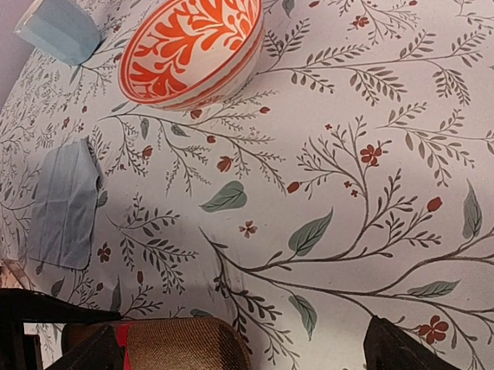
If the camera wanted to lean toward the blue cloth at 62,214, which way would it lean, left or right?
A) left
B) right
A
Choose true or false: in the wrist camera view, the gripper is to the right of the pale blue cup at 54,24.
A) false
B) true
B
